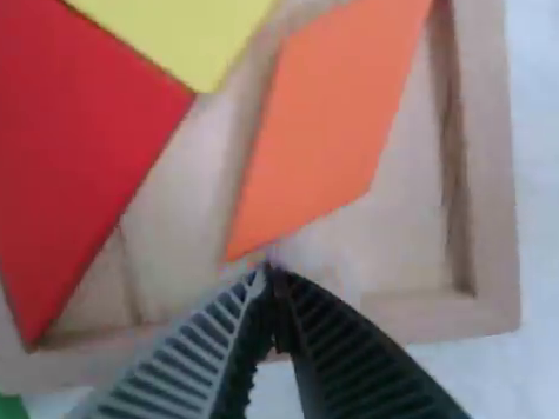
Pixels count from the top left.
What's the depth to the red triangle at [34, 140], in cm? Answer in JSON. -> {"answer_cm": 11.0}
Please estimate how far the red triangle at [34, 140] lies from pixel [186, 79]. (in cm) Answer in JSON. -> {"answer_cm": 3.4}
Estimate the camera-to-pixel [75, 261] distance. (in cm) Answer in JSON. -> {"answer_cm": 11.8}
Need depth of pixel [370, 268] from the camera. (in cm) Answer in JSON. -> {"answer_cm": 12.3}
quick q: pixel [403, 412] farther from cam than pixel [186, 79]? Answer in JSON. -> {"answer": false}
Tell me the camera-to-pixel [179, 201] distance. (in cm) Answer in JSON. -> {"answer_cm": 12.0}
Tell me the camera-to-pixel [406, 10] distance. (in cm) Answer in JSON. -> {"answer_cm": 10.1}
